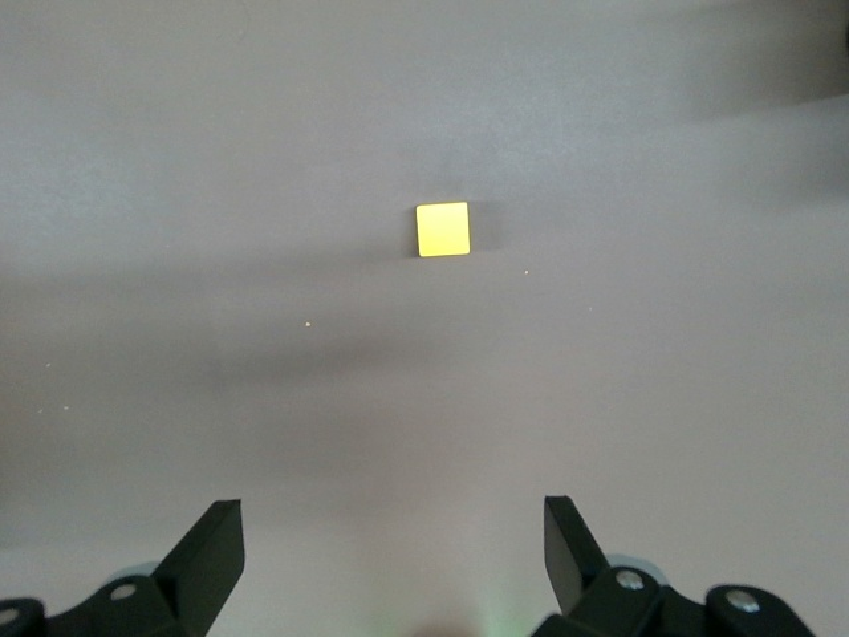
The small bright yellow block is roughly 4.9cm across.
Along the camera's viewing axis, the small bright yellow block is 49.6cm out.
